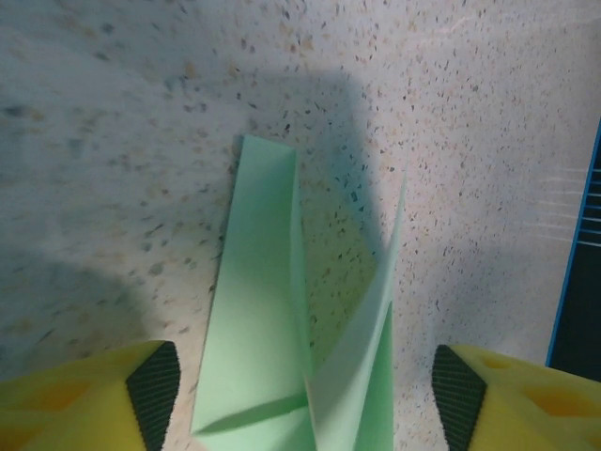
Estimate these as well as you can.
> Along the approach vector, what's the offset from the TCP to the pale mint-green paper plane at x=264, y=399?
Approximately 0.023 metres.
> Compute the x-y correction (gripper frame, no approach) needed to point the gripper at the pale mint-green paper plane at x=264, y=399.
Left 0.015 metres, down 0.046 metres.
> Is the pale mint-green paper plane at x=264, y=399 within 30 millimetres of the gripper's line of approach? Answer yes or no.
no
